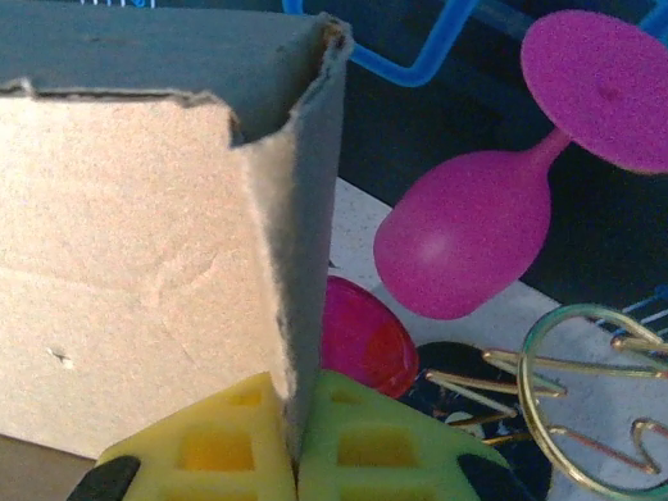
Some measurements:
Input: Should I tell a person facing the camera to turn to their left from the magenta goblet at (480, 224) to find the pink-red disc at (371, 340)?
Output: no
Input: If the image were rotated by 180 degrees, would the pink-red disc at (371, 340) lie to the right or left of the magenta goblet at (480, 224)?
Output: right
